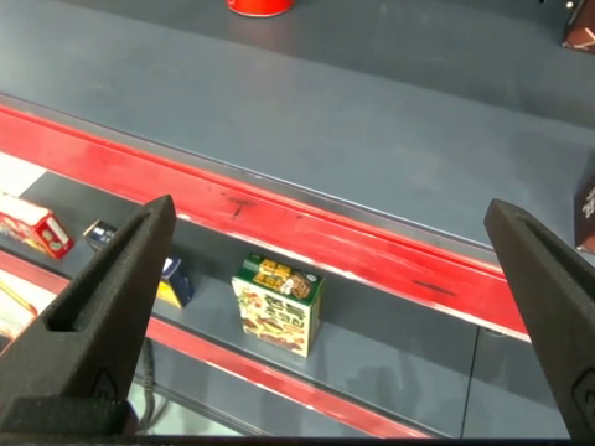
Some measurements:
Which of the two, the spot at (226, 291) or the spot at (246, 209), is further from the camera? spot at (226, 291)
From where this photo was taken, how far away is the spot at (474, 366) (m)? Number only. 0.580
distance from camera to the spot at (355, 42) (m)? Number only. 0.376
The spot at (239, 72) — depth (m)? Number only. 0.346
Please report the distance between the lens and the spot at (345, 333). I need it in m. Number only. 0.614
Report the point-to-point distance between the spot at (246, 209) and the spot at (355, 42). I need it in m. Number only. 0.205
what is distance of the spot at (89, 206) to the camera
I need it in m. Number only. 0.753
